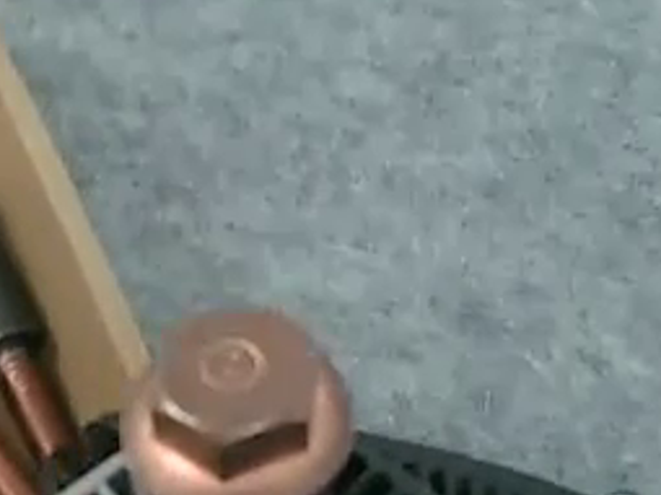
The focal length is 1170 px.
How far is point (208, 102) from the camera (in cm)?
31.3
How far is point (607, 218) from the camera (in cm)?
34.0
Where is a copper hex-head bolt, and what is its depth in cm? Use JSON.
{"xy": [239, 415], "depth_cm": 9.8}
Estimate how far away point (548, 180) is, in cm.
34.0
